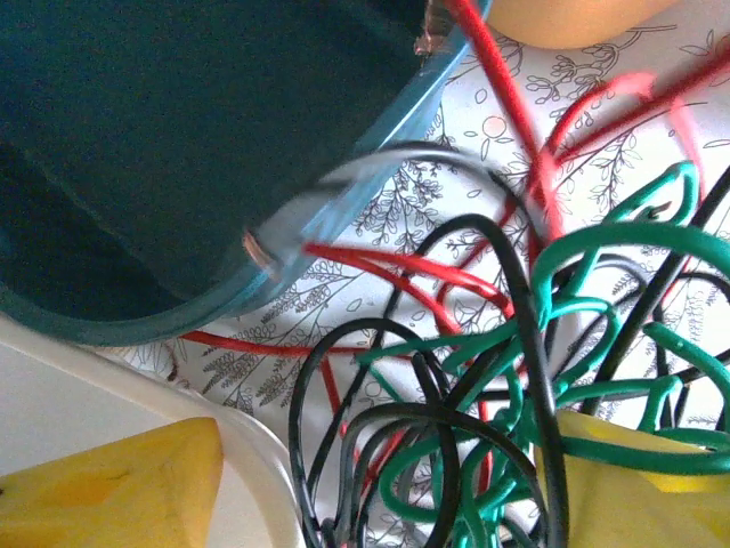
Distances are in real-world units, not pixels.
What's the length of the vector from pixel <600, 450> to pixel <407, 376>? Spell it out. nine centimetres
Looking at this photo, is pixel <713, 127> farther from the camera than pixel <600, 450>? yes
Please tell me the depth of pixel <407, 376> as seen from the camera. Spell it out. sixteen centimetres
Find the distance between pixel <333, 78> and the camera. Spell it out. eighteen centimetres
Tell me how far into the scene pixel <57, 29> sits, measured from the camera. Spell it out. nineteen centimetres
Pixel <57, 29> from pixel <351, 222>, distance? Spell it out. sixteen centimetres
